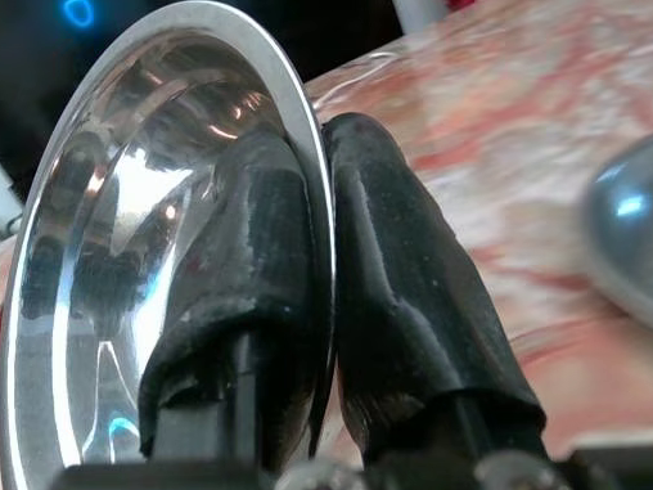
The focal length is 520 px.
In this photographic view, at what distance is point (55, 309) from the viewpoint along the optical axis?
7.18 inches

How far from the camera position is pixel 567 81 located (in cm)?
49.2

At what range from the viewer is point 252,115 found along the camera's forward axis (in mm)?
132

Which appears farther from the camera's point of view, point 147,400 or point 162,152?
point 162,152

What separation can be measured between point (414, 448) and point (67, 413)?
140mm

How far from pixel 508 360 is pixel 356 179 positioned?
0.104 ft

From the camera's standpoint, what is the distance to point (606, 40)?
53.9cm

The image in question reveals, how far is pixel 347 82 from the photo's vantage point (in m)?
0.813

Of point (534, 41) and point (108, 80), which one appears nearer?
point (108, 80)

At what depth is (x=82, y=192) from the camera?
0.587 feet

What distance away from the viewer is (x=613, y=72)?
469 mm

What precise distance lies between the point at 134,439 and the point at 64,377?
0.036 m

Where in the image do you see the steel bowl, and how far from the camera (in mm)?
(134, 238), 177 mm

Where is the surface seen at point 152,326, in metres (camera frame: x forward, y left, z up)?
(0.173, 0.059, -0.027)

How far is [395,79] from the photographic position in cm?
72.8

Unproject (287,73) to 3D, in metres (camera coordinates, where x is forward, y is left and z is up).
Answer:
(0.090, 0.007, 0.030)

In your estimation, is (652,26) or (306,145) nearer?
(306,145)

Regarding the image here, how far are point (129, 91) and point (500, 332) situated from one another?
5.29 inches
